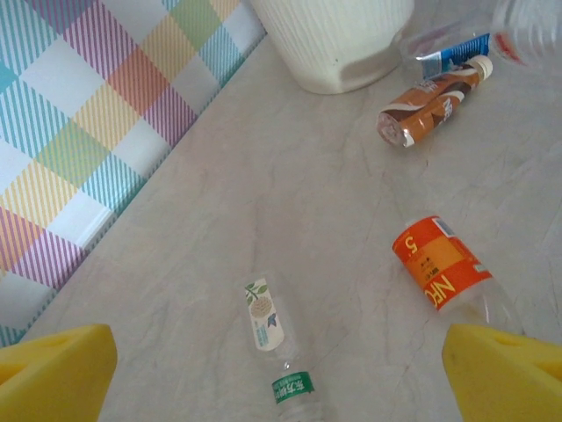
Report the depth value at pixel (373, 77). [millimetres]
~541 mm

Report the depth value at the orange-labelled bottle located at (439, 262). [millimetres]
~311 mm

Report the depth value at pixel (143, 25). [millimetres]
~603 mm

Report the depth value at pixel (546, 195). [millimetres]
~357 mm

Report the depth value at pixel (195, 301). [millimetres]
~478 mm

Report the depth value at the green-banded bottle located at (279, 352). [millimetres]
~337 mm

